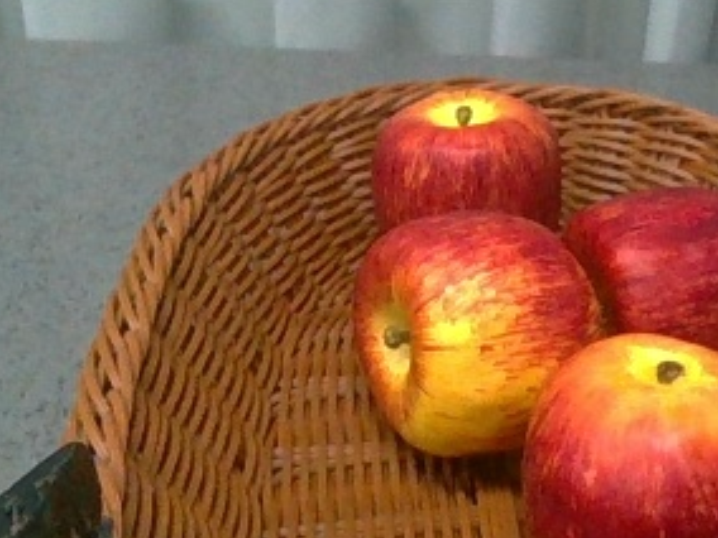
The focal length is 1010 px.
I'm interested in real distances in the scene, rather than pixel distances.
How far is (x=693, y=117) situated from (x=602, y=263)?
129 mm

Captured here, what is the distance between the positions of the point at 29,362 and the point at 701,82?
1.431ft

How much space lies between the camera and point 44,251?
43.4cm

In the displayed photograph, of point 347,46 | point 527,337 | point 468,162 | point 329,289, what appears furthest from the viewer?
point 347,46

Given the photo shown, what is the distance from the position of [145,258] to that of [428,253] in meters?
0.086

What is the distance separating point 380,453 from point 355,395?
0.100 ft

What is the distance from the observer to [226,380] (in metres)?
0.306

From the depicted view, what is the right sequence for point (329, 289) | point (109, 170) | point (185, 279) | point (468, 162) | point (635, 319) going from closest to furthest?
1. point (635, 319)
2. point (185, 279)
3. point (468, 162)
4. point (329, 289)
5. point (109, 170)

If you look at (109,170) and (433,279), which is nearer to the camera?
(433,279)

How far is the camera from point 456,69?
63.2 cm

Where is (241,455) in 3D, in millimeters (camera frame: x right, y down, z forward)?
(-33, 53, 293)

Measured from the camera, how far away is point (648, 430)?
22.0cm

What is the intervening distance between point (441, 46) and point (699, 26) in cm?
16.9

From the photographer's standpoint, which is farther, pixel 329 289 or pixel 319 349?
pixel 329 289

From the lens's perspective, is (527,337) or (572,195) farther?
(572,195)

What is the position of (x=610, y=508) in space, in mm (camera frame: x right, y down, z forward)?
(55, 53, 219)

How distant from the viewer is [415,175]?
0.343 m

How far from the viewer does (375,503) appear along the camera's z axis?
0.947 feet

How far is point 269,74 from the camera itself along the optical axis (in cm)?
61.6

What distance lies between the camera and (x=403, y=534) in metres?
0.279

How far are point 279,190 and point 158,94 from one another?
23.4 cm

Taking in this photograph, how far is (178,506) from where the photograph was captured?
244mm

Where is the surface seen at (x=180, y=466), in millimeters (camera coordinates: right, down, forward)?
(-44, 49, 257)
